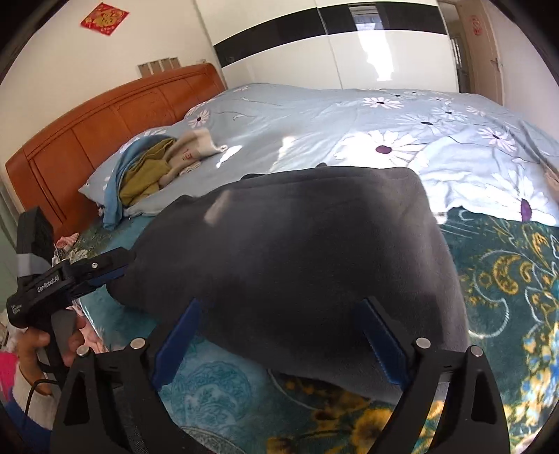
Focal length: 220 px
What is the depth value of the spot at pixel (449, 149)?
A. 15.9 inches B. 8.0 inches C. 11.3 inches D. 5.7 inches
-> C. 11.3 inches
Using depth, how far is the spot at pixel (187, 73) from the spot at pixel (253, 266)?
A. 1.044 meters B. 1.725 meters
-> B. 1.725 meters
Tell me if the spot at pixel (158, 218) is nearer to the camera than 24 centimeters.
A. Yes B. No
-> B. No
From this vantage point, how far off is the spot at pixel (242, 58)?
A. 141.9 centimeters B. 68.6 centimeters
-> A. 141.9 centimeters
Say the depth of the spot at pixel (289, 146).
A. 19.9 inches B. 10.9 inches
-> A. 19.9 inches
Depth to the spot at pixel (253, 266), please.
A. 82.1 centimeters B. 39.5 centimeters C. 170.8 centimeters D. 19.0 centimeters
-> D. 19.0 centimeters
